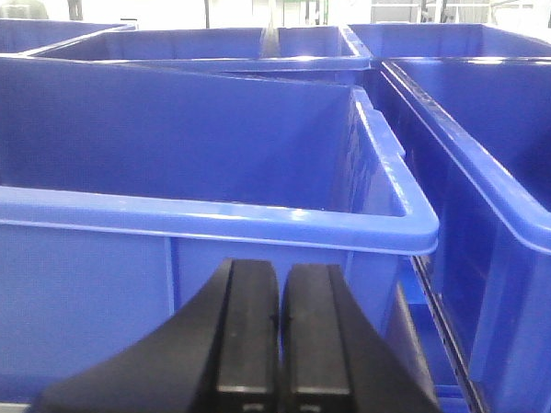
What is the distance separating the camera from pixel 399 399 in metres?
0.070

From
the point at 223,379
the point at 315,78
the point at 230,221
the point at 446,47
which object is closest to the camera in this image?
the point at 223,379

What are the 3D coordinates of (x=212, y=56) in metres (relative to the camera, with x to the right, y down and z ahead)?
(-0.127, -0.304, 0.908)

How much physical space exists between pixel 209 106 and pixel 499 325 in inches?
15.23

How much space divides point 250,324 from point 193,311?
1.2 cm

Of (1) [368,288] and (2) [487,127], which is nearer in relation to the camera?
(1) [368,288]

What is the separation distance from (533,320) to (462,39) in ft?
3.091

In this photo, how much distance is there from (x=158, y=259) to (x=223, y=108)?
1.055 ft

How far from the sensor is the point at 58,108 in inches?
21.79

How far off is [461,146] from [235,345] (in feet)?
0.982

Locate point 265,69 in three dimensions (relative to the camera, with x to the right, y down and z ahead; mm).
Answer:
(-13, -169, 552)

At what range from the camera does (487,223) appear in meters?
0.316

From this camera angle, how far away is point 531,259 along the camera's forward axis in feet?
0.873

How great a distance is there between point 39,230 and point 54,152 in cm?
36.3

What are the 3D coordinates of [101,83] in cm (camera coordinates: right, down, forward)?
(-20.9, -14.8, 54.0)

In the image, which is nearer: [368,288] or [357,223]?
[357,223]

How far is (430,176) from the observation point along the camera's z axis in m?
0.441

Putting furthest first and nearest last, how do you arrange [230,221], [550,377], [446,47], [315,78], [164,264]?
[446,47] > [315,78] > [550,377] > [164,264] > [230,221]

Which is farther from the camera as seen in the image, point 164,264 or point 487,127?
point 487,127

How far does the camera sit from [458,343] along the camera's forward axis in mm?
369

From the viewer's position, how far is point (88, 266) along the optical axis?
26.8cm

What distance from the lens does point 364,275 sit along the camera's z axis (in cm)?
26.0

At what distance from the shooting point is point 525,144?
676 millimetres
